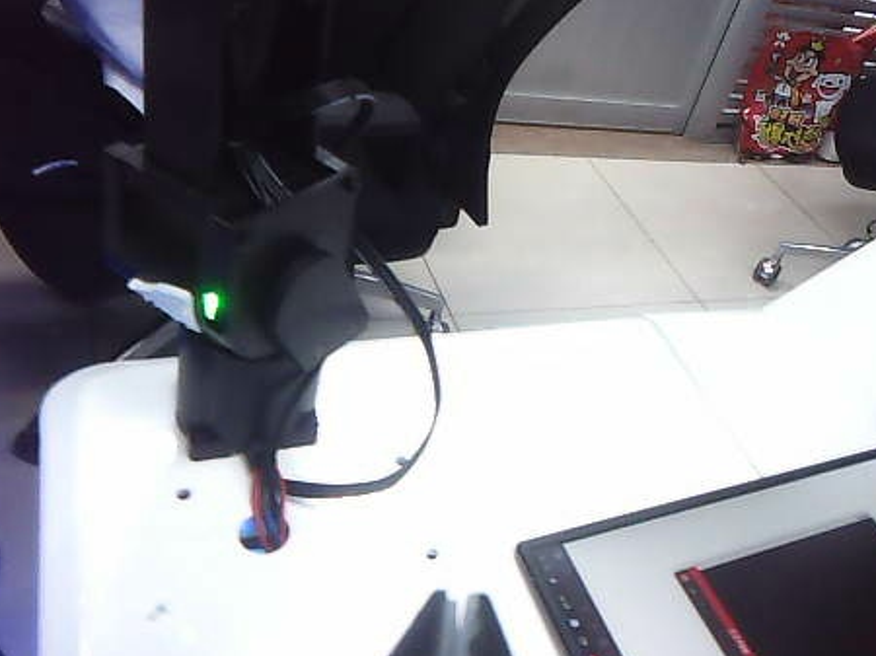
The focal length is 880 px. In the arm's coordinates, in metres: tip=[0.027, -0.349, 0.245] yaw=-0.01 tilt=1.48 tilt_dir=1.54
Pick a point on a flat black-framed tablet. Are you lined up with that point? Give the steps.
Flat black-framed tablet: at (783, 596)
Spot straight below the gripper: below the image
Gap right in the image ~ 0.155 m
Gap up in the image ~ 0.169 m
Image right, in the arm's axes = (cos(yaw), sin(yaw)) = (cos(-0.01), sin(-0.01)) = (1.000, -0.010)
Image up, in the arm's axes = (-sin(yaw), cos(yaw)) = (0.010, 1.000)
Move = gap right * image right + gap up * image up = 0.155 * (1.000, -0.010) + 0.169 * (0.010, 1.000) = (0.157, 0.167) m
Target = tip + move = (0.027, -0.349) + (0.157, 0.167) = (0.184, -0.182) m
Distance to move = sqrt(0.157**2 + 0.167**2) = 0.229 m
Lined up (within 0.02 m)? 0.229 >= 0.02, so no
